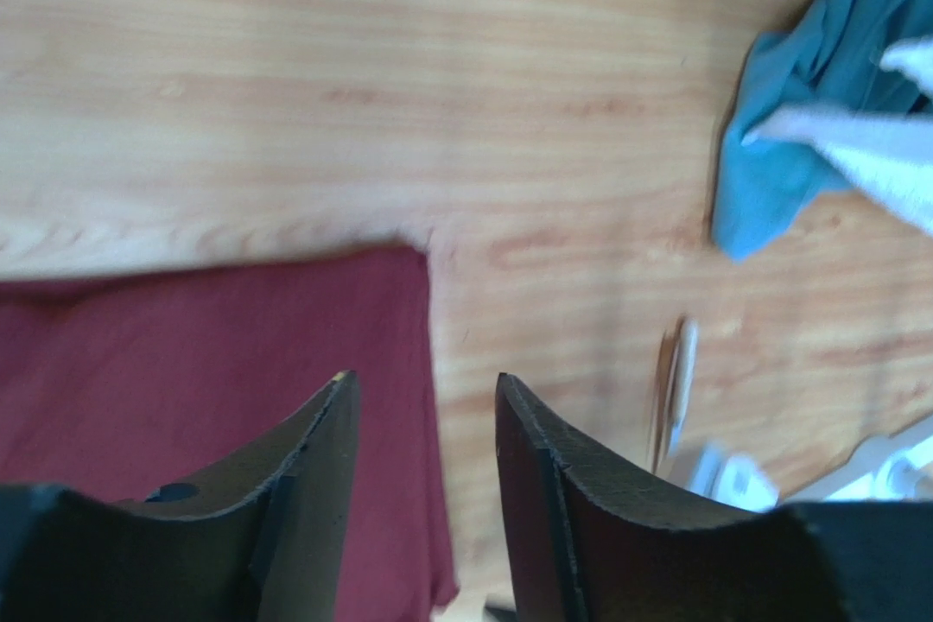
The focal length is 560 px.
the cloth at (x=94, y=385) along-axis offset from fingertips: 62 mm
the cloth at (x=94, y=385) L/R of the fingertips: left
